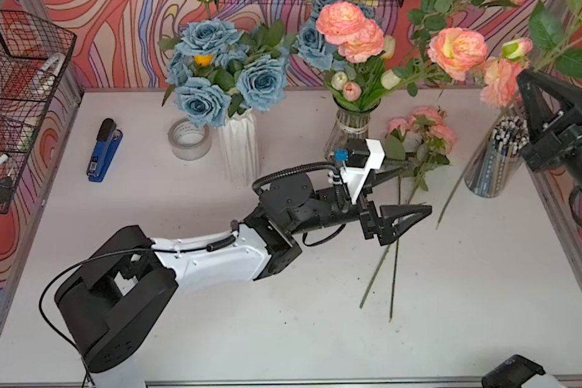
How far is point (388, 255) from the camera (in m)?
0.934
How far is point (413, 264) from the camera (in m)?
0.911
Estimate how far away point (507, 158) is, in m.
0.917
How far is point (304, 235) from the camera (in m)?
0.718
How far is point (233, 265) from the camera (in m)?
0.567
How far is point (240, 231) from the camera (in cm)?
61.8
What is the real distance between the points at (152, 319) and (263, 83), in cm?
39.2
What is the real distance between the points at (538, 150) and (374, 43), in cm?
37.4
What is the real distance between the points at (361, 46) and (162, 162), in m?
0.564
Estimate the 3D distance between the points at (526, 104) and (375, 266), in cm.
52.8
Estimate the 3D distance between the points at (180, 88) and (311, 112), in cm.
51.8
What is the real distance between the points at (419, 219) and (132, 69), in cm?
87.1
